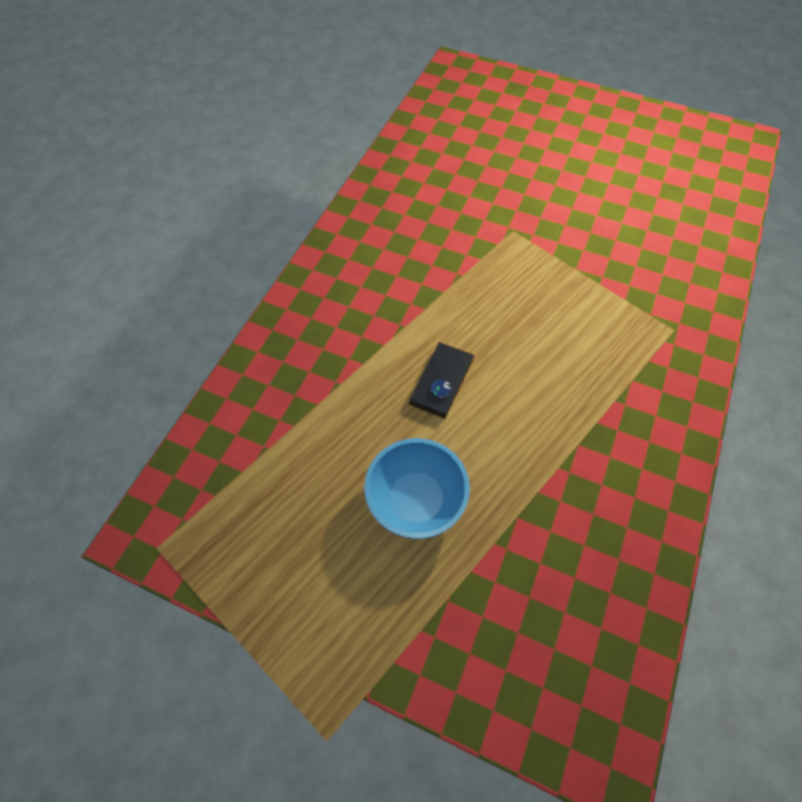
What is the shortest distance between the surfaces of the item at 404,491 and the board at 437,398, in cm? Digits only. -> 5.6
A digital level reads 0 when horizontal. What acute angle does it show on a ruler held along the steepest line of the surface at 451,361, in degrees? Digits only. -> 0
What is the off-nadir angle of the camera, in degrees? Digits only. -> 29
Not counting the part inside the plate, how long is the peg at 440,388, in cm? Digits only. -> 0.7
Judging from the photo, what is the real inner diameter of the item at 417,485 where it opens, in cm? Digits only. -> 10.3
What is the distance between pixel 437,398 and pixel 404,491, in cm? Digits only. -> 12.4
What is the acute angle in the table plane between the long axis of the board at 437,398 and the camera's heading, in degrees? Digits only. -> 25
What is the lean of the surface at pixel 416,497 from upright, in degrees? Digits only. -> 90
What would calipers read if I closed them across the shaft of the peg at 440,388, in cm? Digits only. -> 2.4
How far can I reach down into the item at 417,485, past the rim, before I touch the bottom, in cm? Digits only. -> 3.5
